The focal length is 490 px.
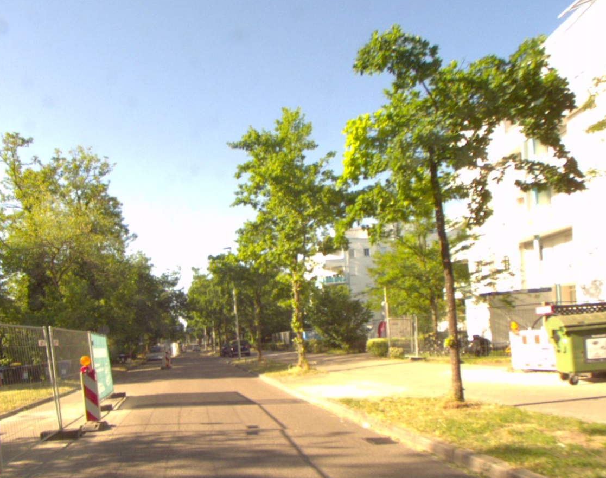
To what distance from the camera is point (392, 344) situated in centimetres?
2663

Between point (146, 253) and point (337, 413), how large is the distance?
55.7 m

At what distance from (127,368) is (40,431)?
1010 inches

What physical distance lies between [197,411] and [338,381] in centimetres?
664

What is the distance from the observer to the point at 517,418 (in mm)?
8053

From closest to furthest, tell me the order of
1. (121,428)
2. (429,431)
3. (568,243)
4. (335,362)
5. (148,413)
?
(429,431) < (121,428) < (148,413) < (335,362) < (568,243)

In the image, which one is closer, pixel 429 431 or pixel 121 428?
pixel 429 431

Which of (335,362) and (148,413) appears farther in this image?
(335,362)

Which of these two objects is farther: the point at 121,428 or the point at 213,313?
the point at 213,313

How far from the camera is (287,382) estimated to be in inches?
680

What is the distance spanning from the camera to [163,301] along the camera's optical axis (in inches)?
2371

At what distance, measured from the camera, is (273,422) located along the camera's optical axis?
30.9ft

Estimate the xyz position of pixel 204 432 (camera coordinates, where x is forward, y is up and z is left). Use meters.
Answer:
(8.50, -3.54, 1.84)

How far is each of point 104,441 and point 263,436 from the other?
2807 millimetres

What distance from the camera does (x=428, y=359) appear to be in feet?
71.0

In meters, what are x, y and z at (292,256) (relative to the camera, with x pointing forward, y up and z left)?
(20.53, -0.77, 0.62)

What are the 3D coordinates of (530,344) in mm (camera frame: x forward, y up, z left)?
(13825, -2828, -5702)

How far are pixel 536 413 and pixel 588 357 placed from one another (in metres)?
2.76

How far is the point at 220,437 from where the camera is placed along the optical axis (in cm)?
795

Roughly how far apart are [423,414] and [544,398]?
2.85m

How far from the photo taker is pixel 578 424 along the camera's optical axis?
25.7 feet

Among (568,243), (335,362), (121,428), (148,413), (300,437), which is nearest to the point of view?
(300,437)

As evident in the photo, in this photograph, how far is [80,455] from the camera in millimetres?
6757
